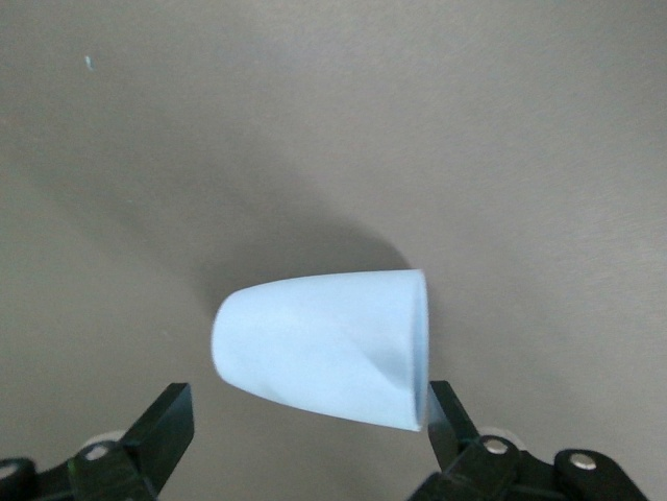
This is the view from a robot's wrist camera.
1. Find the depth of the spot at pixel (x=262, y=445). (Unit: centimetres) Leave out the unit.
28.1
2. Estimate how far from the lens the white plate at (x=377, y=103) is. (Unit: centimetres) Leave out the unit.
white plate not found
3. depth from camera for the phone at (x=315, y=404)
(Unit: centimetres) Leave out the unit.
not in the image
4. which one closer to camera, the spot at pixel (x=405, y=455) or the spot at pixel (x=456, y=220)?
spot at pixel (x=456, y=220)
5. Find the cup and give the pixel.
(x=322, y=350)
